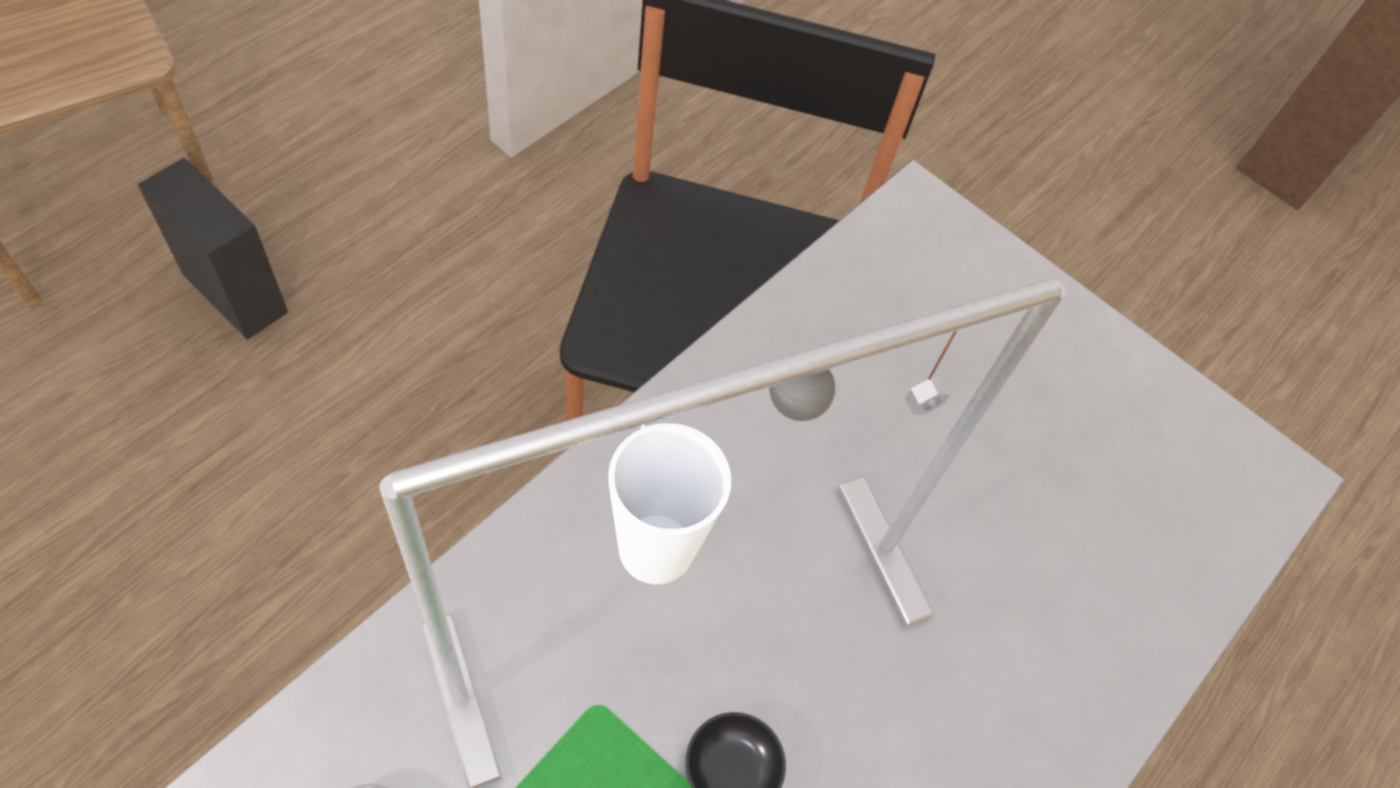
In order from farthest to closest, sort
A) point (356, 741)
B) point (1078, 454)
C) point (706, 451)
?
1. point (1078, 454)
2. point (356, 741)
3. point (706, 451)

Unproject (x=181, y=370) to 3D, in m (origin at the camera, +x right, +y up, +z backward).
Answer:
(-0.993, 0.045, -2.143)

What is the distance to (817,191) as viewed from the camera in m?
2.530

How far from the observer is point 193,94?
248.2cm

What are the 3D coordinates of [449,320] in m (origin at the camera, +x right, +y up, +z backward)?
(-0.506, 0.148, -2.261)

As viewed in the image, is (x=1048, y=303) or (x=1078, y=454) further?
(x=1078, y=454)

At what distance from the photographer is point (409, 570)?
720mm

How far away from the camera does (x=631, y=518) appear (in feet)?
2.144

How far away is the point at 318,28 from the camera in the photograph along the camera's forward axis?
2620 millimetres

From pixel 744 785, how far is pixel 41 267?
1.912m

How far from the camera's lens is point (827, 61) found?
159.9cm

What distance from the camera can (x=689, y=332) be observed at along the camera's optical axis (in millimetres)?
1756

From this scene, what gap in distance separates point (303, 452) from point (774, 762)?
1360 millimetres

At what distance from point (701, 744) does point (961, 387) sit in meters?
0.497

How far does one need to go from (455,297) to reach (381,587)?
62.7 centimetres

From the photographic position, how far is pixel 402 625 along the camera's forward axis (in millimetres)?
1056

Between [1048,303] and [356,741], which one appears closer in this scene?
[1048,303]
